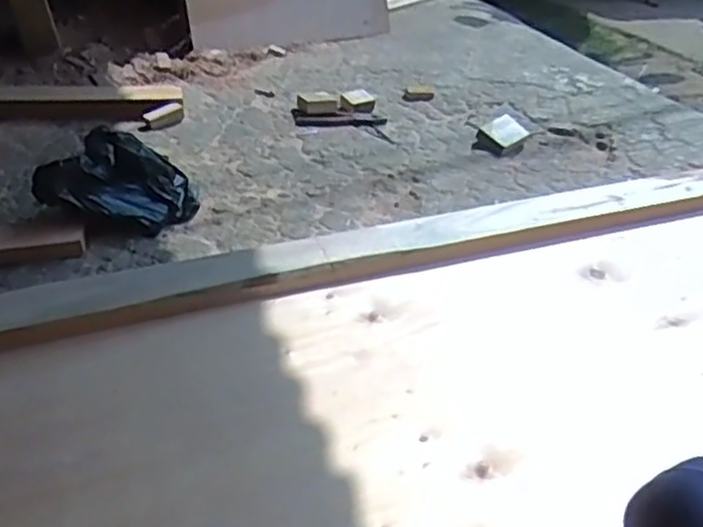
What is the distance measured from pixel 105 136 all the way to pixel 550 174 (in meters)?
0.816

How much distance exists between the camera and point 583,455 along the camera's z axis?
0.753m

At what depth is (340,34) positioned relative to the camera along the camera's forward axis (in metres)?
1.947

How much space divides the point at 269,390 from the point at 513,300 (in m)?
0.361

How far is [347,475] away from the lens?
0.718 m

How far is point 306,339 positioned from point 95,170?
478 millimetres

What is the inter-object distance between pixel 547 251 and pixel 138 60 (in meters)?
1.057

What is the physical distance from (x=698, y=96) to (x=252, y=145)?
1326 mm

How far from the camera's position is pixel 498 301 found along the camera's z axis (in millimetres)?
961

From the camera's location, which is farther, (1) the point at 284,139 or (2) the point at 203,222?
(1) the point at 284,139

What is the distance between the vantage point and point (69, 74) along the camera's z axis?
1.563 meters

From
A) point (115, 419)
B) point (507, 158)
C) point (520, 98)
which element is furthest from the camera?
point (520, 98)

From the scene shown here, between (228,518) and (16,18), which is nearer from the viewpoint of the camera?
(228,518)

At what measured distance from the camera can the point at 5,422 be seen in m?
0.734

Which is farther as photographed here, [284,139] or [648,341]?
[284,139]

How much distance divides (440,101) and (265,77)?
16.04 inches

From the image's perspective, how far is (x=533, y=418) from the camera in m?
0.787

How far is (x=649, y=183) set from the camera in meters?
1.165

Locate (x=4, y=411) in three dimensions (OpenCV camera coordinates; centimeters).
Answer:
(-35.7, 15.2, 74.4)

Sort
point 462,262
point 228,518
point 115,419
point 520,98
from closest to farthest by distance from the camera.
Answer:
point 228,518
point 115,419
point 462,262
point 520,98

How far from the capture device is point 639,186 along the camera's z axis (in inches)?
45.68

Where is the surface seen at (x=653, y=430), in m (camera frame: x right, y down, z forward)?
(0.330, 0.182, 0.790)

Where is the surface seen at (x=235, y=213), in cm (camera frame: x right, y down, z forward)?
(-19.5, -8.5, 121.9)
